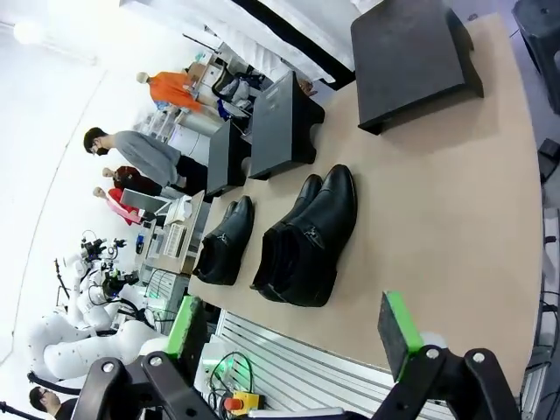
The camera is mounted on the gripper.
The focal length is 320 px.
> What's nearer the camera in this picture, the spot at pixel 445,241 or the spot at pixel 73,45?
The spot at pixel 445,241.
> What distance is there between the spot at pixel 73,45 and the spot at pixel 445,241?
610.9 centimeters.
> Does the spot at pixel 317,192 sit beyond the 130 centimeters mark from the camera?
No.
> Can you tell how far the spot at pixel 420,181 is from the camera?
45.8 centimeters.
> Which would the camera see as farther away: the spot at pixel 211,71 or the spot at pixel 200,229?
The spot at pixel 211,71.
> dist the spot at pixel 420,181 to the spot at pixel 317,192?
23.1 centimeters.
